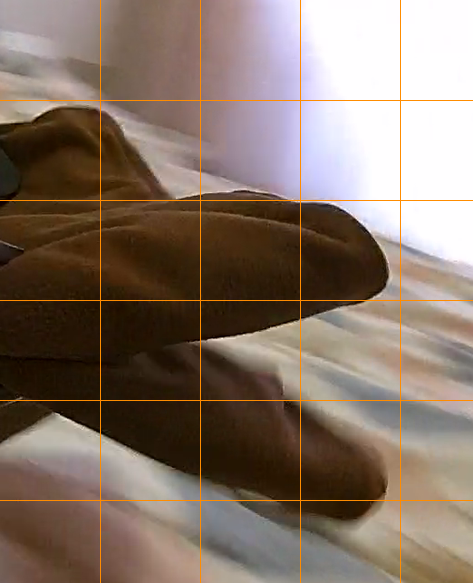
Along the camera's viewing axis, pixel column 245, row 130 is 228.8 cm out.
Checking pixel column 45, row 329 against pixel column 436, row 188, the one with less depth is pixel column 45, row 329.
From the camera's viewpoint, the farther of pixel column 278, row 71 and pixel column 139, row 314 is pixel column 278, row 71.
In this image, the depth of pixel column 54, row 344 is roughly 11.4 cm.
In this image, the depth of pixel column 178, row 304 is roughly 12.3 cm.
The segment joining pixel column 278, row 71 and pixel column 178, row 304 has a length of 221.0 cm.
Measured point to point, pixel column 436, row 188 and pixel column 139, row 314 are 197.3 cm apart.
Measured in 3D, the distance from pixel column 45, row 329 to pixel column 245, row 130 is 224.7 cm.
